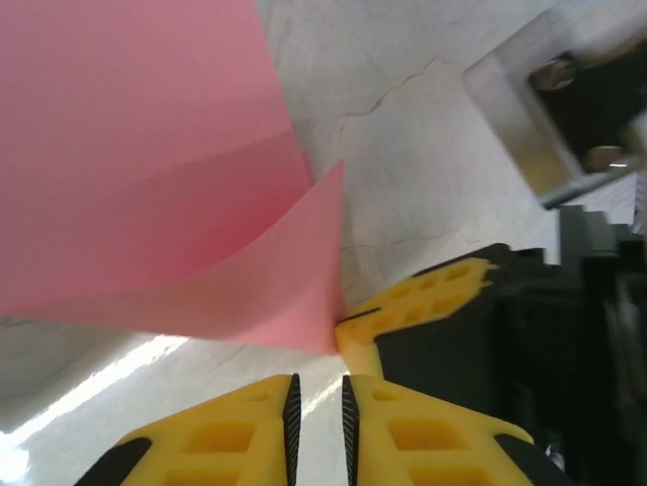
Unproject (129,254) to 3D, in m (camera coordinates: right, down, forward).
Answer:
(-0.049, 0.003, 0.103)

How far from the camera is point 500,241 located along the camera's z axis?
24.9 cm

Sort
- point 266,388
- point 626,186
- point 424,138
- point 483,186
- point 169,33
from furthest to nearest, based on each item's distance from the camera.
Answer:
point 626,186, point 483,186, point 424,138, point 169,33, point 266,388

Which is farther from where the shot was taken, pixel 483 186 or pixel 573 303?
pixel 483 186

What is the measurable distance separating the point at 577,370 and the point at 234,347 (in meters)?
0.097

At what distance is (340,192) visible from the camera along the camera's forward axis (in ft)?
0.492

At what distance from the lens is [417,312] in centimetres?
13.0

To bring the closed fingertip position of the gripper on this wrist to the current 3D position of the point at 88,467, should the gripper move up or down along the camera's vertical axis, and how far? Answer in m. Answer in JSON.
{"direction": "down", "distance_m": 0.024}

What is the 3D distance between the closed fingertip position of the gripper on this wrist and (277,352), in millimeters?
51

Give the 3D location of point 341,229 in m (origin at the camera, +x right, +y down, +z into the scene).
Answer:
(0.009, -0.006, 0.153)

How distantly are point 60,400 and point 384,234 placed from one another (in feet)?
0.415

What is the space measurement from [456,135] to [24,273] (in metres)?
0.185

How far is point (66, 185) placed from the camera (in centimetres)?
9.1

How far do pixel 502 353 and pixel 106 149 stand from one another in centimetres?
11.5

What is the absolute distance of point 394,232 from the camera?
0.577 ft

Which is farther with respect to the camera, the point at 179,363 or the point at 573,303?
the point at 179,363

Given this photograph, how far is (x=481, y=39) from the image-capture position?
0.201m

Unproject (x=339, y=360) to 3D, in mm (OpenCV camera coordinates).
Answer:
(9, 48, 164)

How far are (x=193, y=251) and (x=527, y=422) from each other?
0.105m

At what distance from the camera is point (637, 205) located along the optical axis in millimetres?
504

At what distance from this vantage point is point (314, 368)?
0.509 feet

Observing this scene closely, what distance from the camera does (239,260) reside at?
12.5cm

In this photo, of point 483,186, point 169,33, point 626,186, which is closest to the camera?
point 169,33

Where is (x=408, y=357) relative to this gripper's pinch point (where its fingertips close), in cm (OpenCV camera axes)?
(2.6, -0.1, 2.5)

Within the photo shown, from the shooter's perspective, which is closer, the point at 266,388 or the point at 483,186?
the point at 266,388

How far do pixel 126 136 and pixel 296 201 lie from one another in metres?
0.057

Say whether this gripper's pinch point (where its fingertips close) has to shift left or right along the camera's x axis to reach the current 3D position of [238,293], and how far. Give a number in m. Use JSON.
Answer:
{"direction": "left", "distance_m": 0.026}
